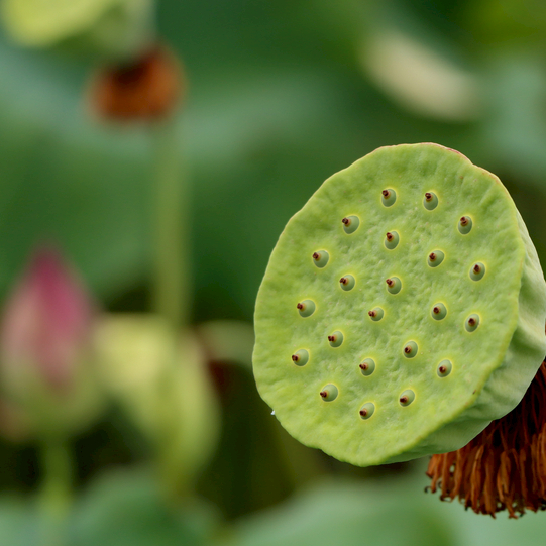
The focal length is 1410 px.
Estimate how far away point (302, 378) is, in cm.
43.4
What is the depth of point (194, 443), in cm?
82.6
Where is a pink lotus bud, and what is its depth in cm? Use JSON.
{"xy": [47, 347], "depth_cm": 75.3}
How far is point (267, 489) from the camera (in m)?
1.100
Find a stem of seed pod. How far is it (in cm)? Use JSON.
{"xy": [171, 227], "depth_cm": 75.4}
